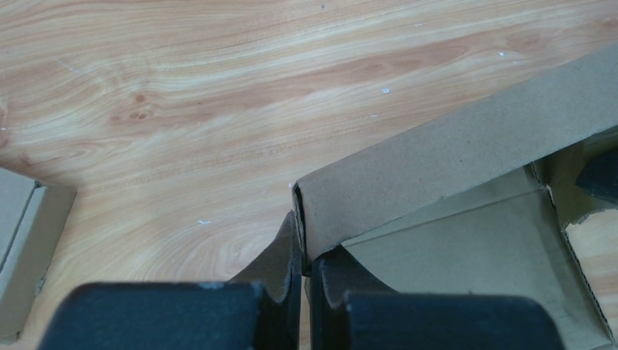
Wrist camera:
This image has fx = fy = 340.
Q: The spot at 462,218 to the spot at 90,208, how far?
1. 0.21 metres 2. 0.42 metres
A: 1.
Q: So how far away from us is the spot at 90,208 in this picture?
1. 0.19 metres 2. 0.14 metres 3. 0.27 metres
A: 1.
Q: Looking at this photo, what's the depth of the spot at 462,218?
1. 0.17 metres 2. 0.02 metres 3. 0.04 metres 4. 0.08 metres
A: 1.
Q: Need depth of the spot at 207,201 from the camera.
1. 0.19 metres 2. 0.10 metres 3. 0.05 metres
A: 1.
